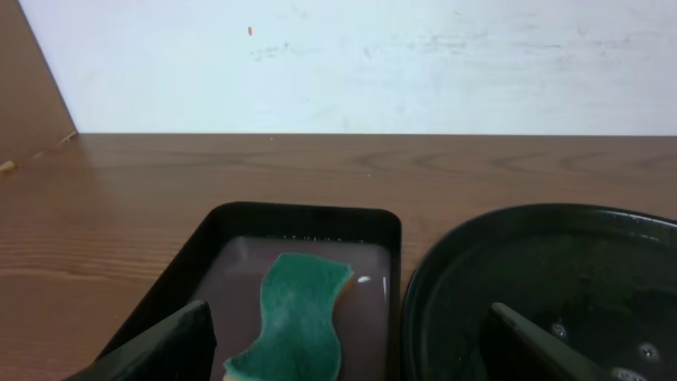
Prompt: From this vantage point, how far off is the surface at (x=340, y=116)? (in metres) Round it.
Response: 0.60

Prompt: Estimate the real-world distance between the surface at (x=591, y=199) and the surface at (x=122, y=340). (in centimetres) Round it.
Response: 49

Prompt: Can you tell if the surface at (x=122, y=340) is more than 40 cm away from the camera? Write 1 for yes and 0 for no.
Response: 0

